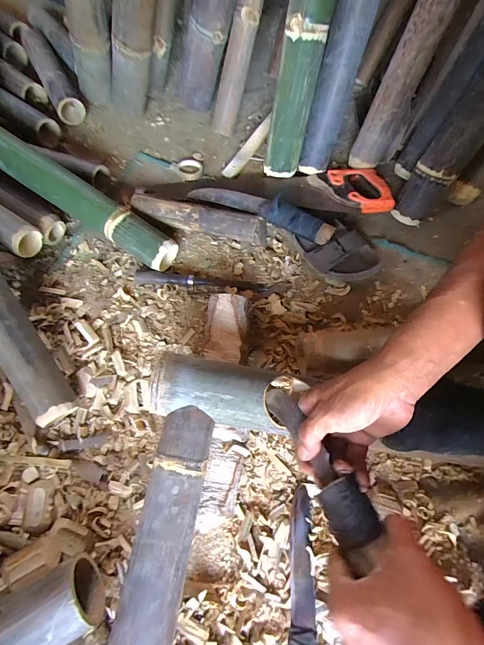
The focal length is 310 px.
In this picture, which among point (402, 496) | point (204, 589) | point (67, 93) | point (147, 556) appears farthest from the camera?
point (67, 93)

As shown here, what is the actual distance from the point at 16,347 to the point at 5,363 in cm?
2.5

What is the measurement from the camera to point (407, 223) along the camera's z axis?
1.981 feet

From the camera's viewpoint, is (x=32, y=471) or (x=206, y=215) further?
(x=206, y=215)

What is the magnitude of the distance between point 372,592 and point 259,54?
1.054 m

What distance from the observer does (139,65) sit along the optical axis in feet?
2.041

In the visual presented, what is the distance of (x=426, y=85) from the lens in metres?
0.570

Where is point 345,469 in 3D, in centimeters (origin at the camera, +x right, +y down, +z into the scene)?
(9.8, 14.0, 29.7)

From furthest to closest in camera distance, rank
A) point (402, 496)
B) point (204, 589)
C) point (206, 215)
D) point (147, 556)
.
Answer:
point (206, 215) → point (402, 496) → point (204, 589) → point (147, 556)

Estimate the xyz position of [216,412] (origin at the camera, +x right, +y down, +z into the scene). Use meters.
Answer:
(-0.032, 0.112, 0.390)

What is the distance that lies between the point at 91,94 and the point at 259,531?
0.925 metres

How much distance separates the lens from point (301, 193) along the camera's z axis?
623 millimetres

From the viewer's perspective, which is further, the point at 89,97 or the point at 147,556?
the point at 89,97

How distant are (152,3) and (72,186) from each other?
13.75 inches

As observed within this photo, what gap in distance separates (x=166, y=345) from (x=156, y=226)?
0.233 meters

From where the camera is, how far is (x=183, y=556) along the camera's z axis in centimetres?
34.0

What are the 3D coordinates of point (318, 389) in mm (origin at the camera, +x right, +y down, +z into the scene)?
(76, 67, 312)

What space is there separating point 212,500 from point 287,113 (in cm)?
64.1

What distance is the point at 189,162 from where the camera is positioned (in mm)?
671

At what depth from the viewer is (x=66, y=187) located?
21.53 inches

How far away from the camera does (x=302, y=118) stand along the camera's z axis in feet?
1.880

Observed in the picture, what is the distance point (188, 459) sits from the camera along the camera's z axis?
0.368 m

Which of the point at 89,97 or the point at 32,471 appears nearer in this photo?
the point at 32,471
